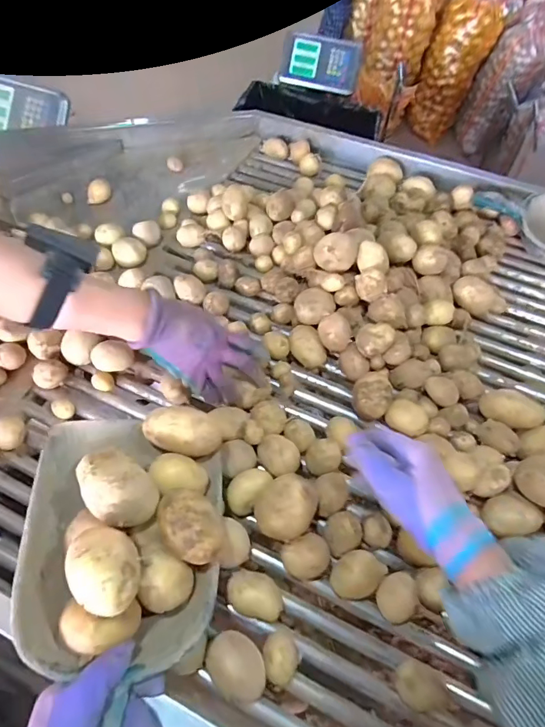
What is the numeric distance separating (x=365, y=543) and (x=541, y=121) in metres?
1.706

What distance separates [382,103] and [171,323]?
5.496ft

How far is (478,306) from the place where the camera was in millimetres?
688

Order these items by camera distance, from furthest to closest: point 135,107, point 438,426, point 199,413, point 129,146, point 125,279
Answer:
point 135,107
point 129,146
point 125,279
point 438,426
point 199,413

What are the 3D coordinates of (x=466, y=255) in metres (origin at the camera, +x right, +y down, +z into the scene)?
(0.347, -0.193, 0.794)

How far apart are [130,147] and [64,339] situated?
0.546 m

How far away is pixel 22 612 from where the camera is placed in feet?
1.211

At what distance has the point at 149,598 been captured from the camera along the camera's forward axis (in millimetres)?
390

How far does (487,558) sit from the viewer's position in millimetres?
335

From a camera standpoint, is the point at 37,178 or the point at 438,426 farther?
the point at 37,178

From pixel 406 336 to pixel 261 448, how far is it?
288 mm

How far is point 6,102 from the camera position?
1069mm

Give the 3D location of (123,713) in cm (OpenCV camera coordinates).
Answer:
(-11.4, 26.9, 34.1)

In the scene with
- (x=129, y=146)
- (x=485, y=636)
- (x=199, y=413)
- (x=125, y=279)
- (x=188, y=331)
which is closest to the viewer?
(x=485, y=636)

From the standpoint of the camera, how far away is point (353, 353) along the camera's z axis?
0.625 meters

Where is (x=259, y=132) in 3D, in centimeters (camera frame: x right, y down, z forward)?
(-2.9, -52.9, 101.6)

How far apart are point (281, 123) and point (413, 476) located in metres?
0.887

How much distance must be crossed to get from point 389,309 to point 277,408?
0.719 ft

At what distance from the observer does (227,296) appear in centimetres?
71.6

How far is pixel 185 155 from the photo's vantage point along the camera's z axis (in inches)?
38.21

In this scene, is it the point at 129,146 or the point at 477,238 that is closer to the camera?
the point at 477,238

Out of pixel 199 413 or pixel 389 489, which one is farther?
pixel 199 413

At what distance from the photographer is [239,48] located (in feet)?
4.669
